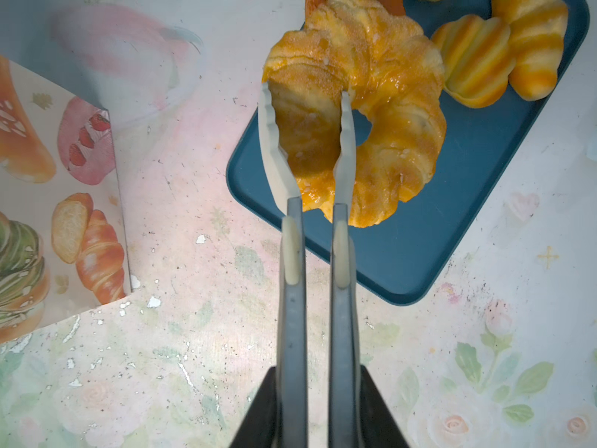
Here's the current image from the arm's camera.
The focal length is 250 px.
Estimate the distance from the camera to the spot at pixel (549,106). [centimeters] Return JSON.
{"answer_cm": 28.2}
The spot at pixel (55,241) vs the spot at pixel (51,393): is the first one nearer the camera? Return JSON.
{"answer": true}
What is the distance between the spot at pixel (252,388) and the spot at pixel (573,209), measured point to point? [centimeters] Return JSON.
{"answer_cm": 44.1}
